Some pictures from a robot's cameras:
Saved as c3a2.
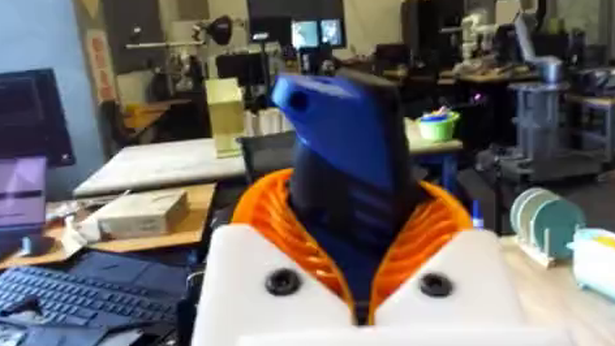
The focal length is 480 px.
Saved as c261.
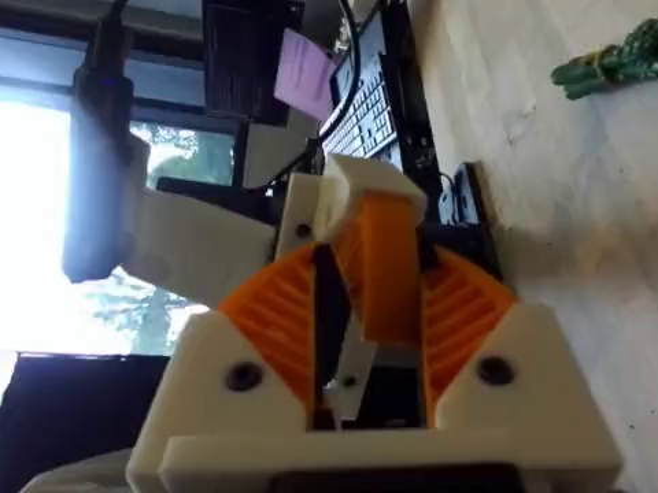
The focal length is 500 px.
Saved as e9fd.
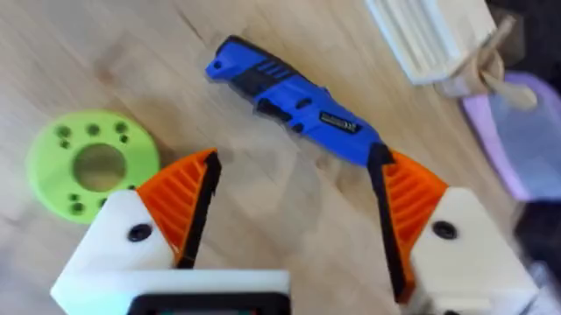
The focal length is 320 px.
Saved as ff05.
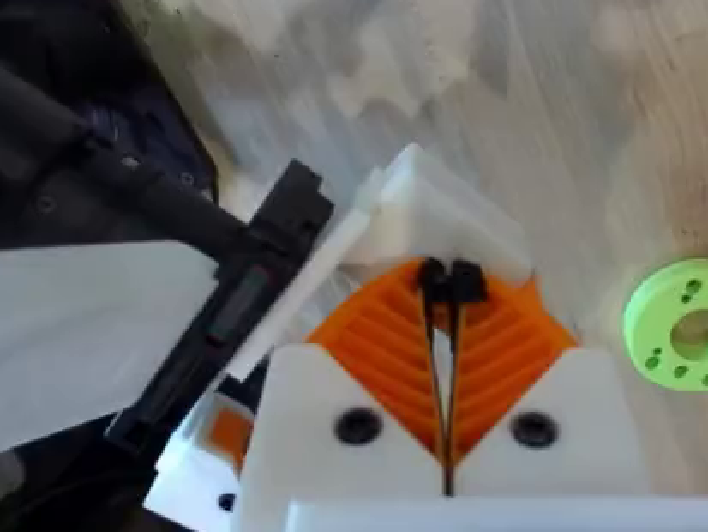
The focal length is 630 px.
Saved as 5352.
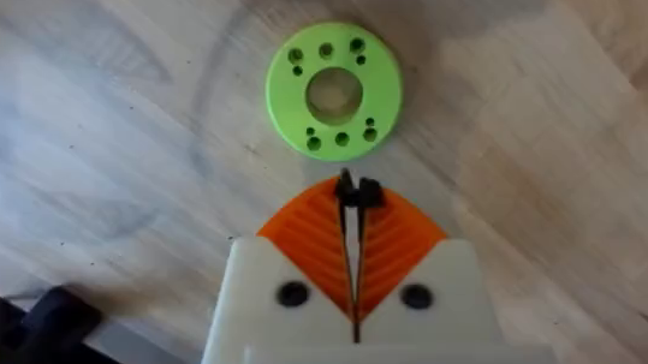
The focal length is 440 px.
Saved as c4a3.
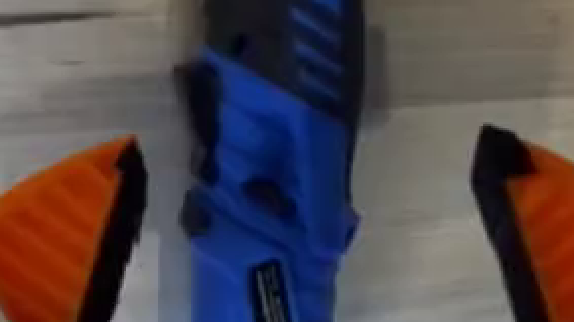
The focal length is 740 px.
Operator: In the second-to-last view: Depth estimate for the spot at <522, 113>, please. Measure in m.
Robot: 0.31 meters
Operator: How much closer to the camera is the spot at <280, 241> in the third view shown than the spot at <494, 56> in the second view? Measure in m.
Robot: 0.17 meters
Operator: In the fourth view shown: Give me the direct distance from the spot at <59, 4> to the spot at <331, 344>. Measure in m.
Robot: 0.25 meters
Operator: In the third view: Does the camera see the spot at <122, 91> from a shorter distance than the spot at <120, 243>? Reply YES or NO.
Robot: NO
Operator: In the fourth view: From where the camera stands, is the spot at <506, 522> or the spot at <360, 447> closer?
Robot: The spot at <506, 522>
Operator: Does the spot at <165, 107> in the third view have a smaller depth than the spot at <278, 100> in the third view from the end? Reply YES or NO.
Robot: YES
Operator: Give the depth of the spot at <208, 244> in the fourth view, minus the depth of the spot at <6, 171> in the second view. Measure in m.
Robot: -2.56 meters
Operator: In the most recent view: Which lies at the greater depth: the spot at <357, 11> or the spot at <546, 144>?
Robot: The spot at <546, 144>
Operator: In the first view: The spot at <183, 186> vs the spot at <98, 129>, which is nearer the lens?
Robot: The spot at <183, 186>
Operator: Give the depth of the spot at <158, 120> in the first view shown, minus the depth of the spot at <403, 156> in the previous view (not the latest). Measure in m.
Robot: 3.72 meters
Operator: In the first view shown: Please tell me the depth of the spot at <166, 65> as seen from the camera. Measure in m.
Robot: 4.82 meters
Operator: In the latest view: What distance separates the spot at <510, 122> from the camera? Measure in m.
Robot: 0.28 meters
